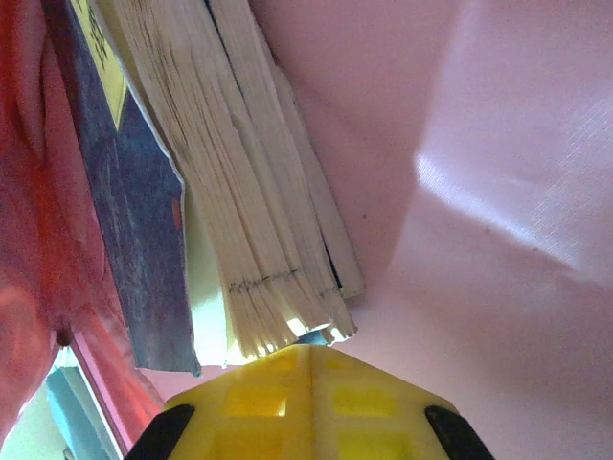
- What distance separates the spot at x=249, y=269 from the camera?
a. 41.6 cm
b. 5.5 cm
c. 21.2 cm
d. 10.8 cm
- d
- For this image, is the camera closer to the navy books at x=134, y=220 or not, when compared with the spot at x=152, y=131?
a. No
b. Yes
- a
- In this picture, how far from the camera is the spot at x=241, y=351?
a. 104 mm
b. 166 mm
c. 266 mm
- a
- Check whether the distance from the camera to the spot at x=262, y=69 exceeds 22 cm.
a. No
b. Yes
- a
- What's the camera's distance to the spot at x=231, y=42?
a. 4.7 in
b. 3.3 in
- a
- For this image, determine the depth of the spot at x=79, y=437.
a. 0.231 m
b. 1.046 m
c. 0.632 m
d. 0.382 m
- d
